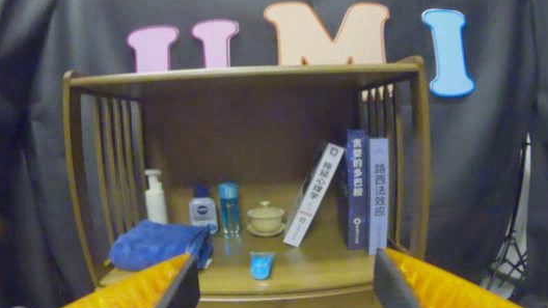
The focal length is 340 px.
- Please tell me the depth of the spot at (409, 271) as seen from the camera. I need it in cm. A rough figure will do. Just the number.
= 12
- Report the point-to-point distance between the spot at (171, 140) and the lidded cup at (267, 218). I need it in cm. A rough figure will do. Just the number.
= 31
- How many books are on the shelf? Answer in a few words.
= Three books
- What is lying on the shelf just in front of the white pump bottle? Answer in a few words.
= A blue cloth
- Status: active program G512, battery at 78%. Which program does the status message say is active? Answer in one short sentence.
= The active program is G512.
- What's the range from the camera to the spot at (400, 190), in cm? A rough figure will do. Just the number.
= 57
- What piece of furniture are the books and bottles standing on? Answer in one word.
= Shelf
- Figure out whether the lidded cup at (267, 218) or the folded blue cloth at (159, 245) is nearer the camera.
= folded blue cloth
